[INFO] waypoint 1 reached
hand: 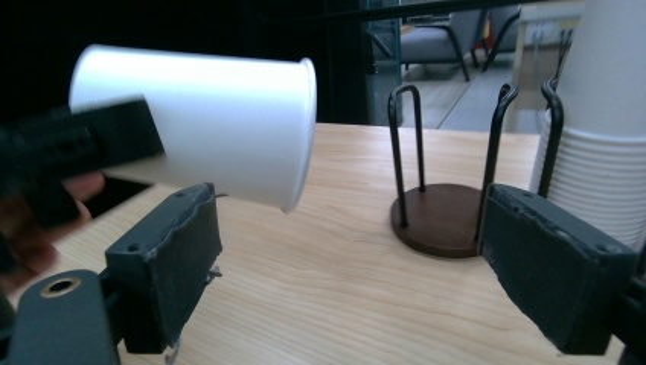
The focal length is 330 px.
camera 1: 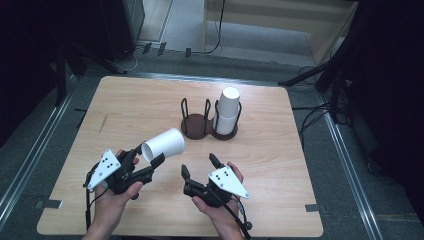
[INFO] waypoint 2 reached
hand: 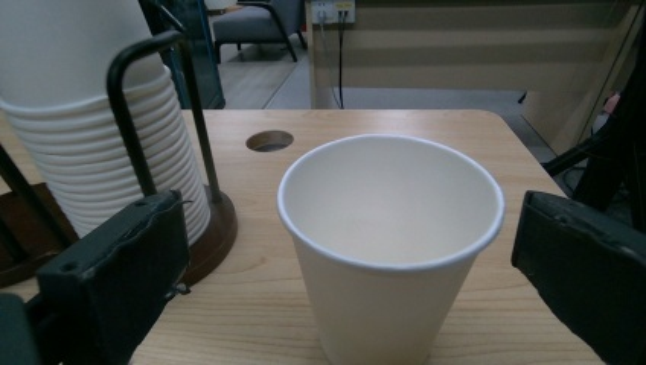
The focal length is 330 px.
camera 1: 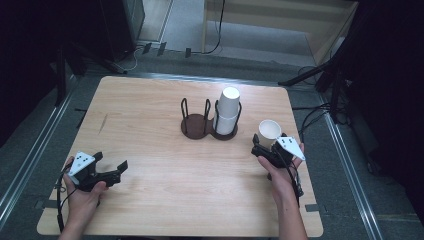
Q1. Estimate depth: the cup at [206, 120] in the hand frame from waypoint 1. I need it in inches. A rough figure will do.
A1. 5in

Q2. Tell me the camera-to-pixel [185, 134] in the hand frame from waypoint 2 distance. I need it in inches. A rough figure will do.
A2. 7in

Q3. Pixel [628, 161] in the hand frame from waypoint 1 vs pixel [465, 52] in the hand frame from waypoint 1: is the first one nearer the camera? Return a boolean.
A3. true

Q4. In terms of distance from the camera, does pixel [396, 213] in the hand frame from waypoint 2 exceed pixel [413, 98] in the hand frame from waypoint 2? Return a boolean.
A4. false

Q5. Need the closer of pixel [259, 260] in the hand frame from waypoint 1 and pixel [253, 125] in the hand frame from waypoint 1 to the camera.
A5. pixel [253, 125] in the hand frame from waypoint 1

